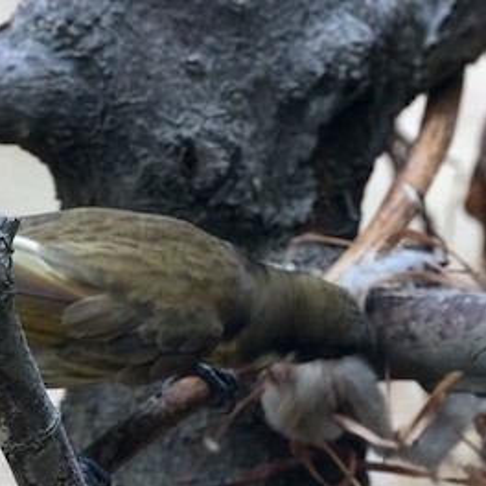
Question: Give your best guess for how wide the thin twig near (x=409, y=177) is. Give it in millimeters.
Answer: Roughly 8mm

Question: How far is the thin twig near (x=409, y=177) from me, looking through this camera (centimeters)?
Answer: Roughly 56.5cm

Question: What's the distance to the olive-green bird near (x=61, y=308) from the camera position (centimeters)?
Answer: Roughly 51.7cm

